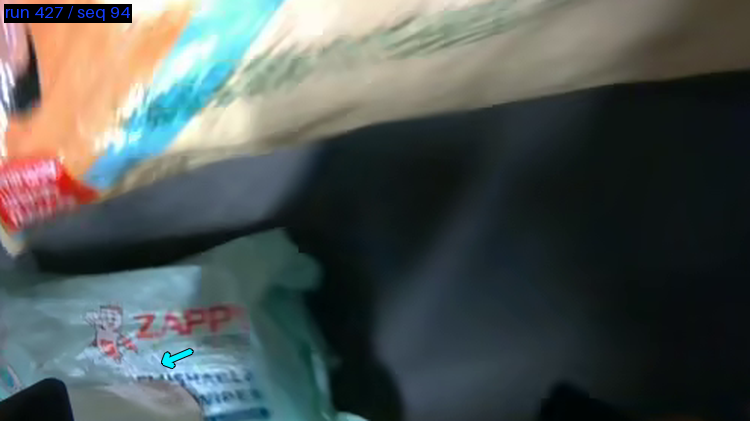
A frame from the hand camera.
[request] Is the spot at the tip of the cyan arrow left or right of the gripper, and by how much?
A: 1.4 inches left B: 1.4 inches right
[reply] A: 1.4 inches left
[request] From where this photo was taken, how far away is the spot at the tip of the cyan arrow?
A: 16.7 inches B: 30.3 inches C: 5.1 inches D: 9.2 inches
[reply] C: 5.1 inches
